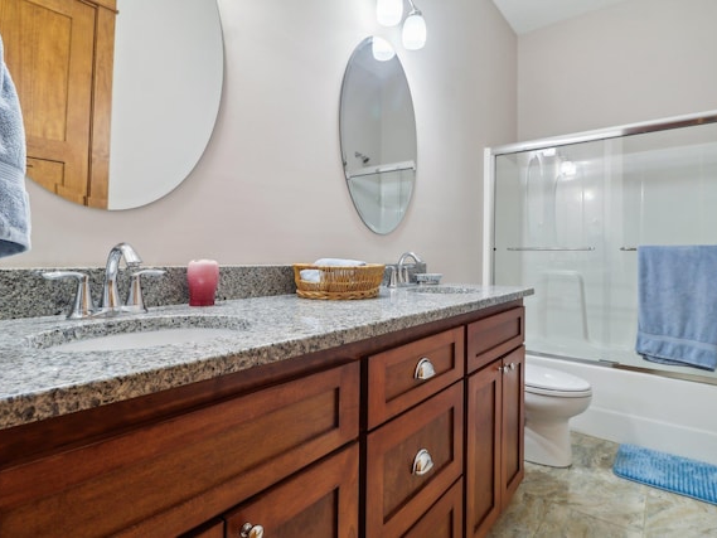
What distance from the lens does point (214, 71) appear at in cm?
107

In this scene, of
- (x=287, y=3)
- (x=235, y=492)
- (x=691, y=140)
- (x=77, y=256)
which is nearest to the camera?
(x=235, y=492)

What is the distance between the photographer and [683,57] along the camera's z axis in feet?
7.83

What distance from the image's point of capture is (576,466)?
5.92 feet

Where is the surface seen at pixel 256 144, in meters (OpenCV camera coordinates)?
(-0.30, -0.37, 1.18)

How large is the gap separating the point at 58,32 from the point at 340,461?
3.26ft

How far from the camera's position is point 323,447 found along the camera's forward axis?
0.61 meters

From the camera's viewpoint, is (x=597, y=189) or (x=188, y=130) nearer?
(x=188, y=130)

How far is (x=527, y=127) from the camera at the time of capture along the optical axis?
2.97m

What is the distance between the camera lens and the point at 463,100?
2.27 meters

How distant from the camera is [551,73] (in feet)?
9.40

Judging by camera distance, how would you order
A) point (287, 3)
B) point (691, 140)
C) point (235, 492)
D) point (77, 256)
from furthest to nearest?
point (691, 140) > point (287, 3) > point (77, 256) > point (235, 492)

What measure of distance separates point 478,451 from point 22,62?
139cm

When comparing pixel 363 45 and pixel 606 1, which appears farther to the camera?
pixel 606 1

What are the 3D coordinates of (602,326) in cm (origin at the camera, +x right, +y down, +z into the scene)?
(157, 37, 251)

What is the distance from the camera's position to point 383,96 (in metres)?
1.69

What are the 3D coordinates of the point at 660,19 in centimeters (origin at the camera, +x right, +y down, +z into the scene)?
(191, -157, 246)

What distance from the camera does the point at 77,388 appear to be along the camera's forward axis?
355 mm

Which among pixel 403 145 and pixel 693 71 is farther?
pixel 693 71

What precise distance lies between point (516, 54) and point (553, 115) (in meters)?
0.57

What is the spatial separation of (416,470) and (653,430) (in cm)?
181

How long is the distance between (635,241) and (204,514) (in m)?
2.74

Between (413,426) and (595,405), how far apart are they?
182cm
